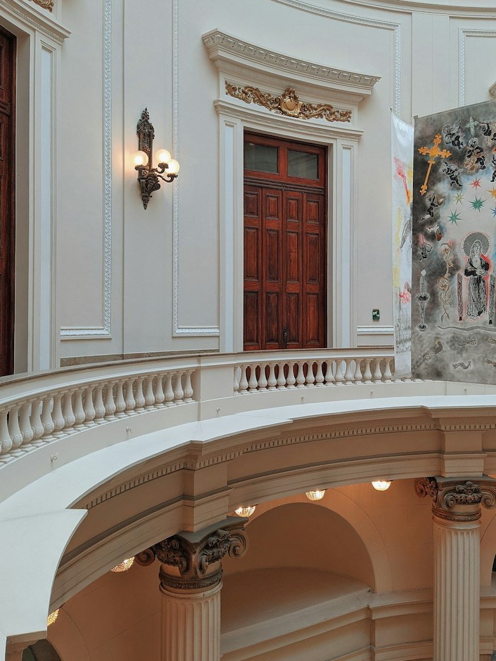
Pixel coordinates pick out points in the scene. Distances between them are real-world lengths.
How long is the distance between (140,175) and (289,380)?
295cm

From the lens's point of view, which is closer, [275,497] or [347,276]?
[275,497]

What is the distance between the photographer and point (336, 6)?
389 inches

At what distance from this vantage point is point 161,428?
5516 millimetres

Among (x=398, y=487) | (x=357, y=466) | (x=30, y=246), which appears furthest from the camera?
(x=398, y=487)

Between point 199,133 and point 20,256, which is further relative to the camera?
point 199,133

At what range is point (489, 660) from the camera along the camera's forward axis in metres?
9.59

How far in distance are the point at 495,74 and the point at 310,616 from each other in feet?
29.5

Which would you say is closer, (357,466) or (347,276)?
(357,466)

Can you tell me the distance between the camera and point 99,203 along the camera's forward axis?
23.4ft

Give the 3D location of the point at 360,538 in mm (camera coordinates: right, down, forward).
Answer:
(1683, 3109, 9580)

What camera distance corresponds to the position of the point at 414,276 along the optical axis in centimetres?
666

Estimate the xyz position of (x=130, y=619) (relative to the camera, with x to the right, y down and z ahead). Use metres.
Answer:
(-1.28, 3.17, 7.17)

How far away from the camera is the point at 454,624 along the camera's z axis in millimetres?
8209

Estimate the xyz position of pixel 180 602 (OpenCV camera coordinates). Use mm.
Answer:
(-617, 2511, 6013)

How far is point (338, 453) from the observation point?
770 centimetres

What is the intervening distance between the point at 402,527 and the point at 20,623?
8.76 meters

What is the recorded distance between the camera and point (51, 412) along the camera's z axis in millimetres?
4198

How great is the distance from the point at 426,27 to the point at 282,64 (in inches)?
120

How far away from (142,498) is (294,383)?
2369 millimetres

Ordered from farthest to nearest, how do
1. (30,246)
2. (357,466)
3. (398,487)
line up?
(398,487)
(357,466)
(30,246)

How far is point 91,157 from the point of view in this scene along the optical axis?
23.1 ft

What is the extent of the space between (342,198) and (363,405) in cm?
404
